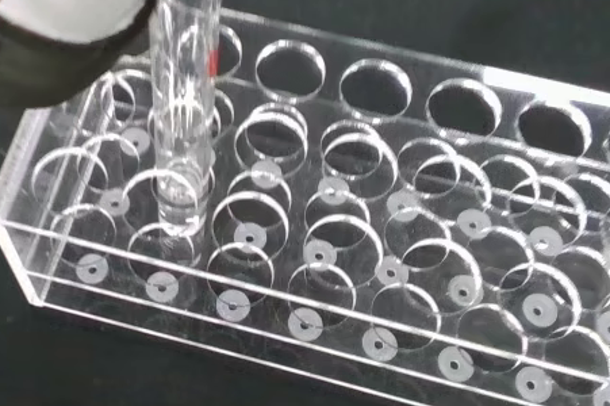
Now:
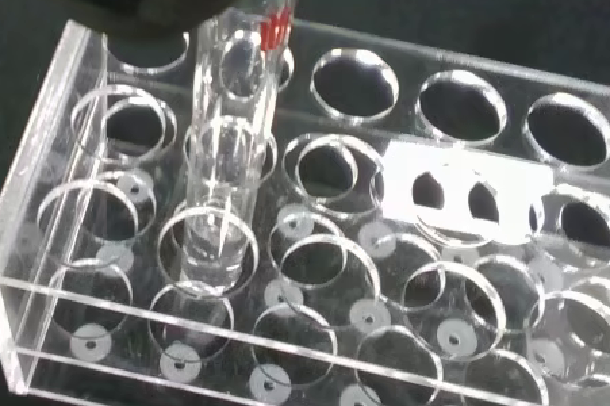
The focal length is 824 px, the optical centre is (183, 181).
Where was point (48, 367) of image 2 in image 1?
[57, 286]
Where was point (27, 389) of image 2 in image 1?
[42, 302]
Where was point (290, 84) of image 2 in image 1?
[241, 69]
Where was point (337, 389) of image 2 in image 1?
[287, 311]
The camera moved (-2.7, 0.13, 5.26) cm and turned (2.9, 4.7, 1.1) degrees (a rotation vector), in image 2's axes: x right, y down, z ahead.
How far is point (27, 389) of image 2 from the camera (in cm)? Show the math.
In image 1: (42, 302)
Lens distortion: small
Corrected for the turn = (42, 302) rotated by (-2.9, -4.7, -1.1) degrees = (-27, 351)
Shift in x = -27 - 27 = -54 px
Pixels from centre = -27 - 183 = -210 px
Depth = (focal length · move right - pixels from centre · move ahead) / shift = (824 · (-2.7) - (-210) · 5.26) / (-54) = (-2224.8 - (-1104.6)) / (-54) = -1120.2 / (-54) = 20.7 cm
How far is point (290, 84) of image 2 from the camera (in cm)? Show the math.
In image 1: (241, 69)
Lens distortion: small
Corrected for the turn = (241, 69) rotated by (-2.9, -4.7, -1.1) degrees = (171, 111)
Shift in x = 171 - 290 = -119 px
Pixels from centre = 171 - 183 = -12 px
Depth = (focal length · move right - pixels from centre · move ahead) / shift = (824 · (-2.7) - (-12) · 5.26) / (-119) = (-2224.8 - (-63.12)) / (-119) = -2161.68 / (-119) = 18.2 cm
